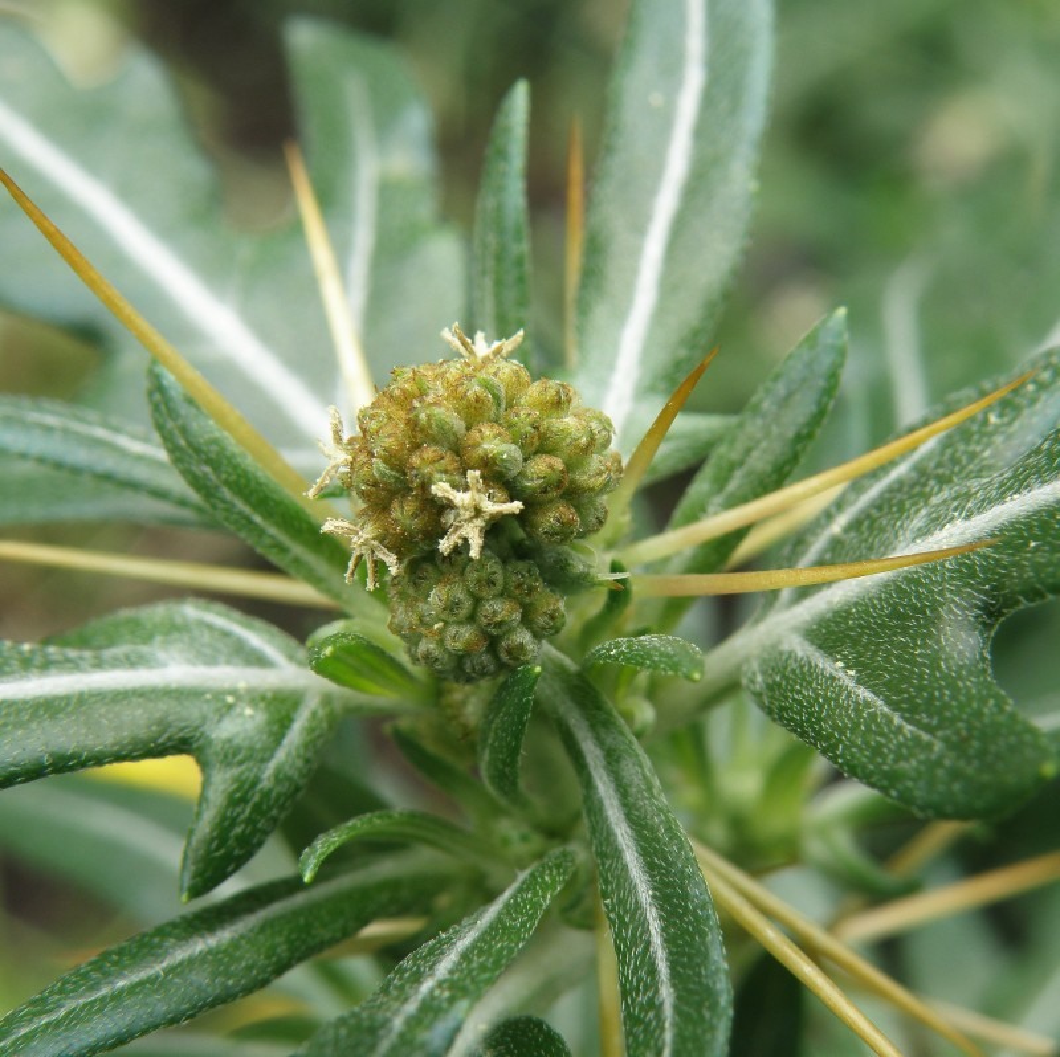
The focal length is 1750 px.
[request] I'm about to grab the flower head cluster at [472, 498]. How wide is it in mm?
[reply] About 9 mm.
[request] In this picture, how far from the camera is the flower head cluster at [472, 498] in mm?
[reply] About 49 mm.
